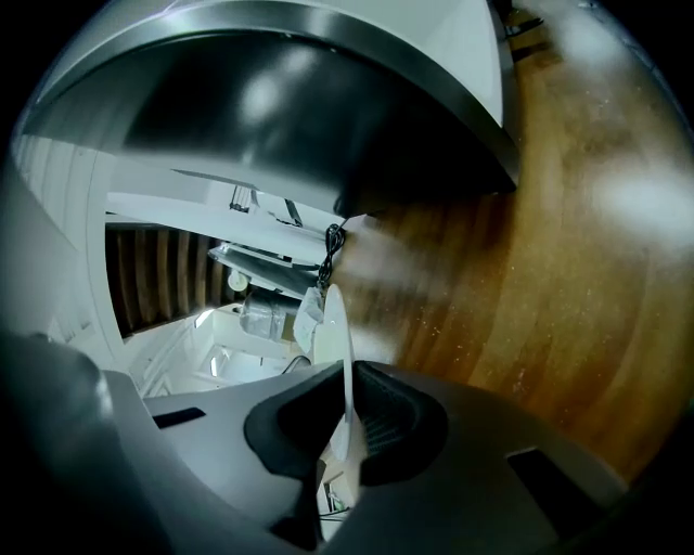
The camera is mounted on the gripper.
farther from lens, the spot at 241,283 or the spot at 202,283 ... the spot at 202,283
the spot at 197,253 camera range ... 2.3 m
